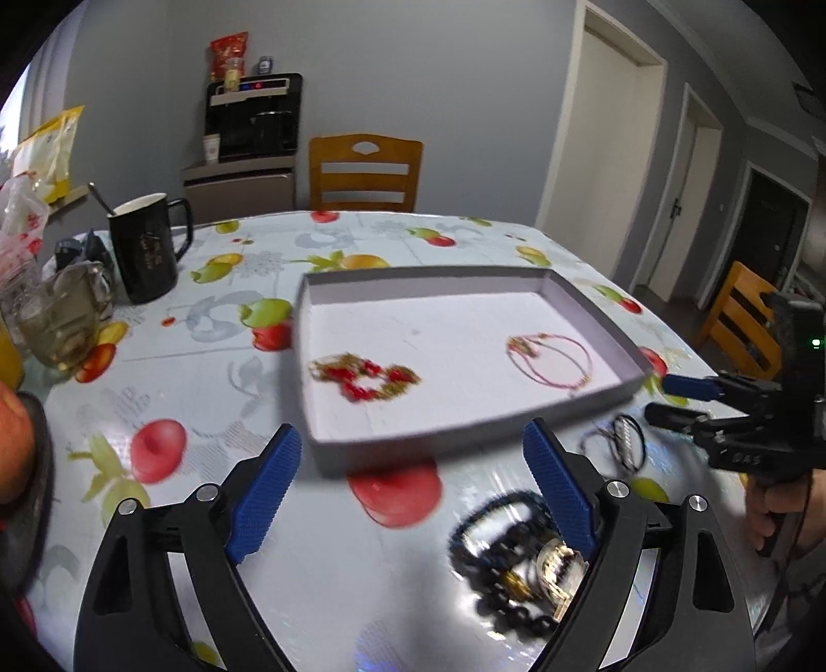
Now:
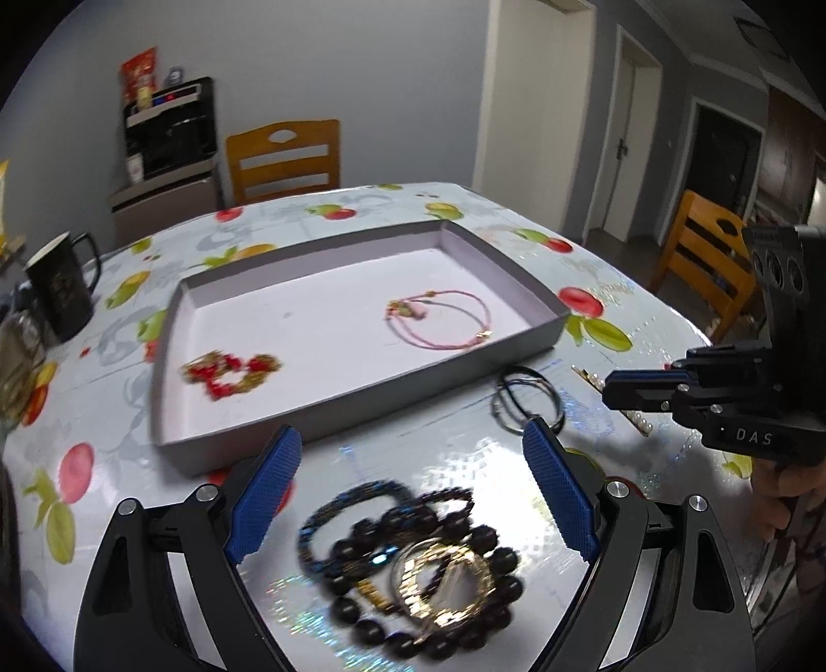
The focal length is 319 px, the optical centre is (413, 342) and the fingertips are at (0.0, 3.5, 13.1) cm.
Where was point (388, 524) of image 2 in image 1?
[537, 525]
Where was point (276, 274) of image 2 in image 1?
[397, 290]
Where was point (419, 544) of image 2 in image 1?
[556, 542]
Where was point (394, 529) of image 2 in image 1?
[541, 529]
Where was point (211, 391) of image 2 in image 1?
[350, 393]
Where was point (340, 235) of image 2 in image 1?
[457, 266]
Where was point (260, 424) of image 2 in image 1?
[421, 436]
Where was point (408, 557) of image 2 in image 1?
[546, 553]
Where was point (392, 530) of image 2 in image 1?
[540, 530]
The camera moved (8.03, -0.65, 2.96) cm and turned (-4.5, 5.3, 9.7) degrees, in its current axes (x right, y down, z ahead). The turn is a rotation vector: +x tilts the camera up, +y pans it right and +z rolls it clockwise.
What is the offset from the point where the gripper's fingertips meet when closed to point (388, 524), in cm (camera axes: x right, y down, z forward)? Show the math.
Match in image 1: (537, 525)
Lens distortion: too large to triangulate
Depth ~ 12.7 cm
Right of the camera ~ -1.1 cm
Down from the camera ~ 8.2 cm
Offset = (right, down, depth) - fingertips = (-1.1, 8.2, 12.7) - (0.0, 3.5, 13.1) = (-1.1, 4.7, -0.4) cm
Is that point where the fingertips would close? no
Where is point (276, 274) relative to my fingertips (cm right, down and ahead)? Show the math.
Match in image 1: (397, 290)
Lens distortion: too large to triangulate
Depth ~ 28.7 cm
Right of the camera ~ -13.4 cm
Down from the camera ~ -6.7 cm
Offset = (right, down, depth) - fingertips = (-13.4, -6.7, 28.7) - (0.0, 3.5, 13.1) = (-13.4, -10.2, 15.6) cm
Is that point where the fingertips would close? no
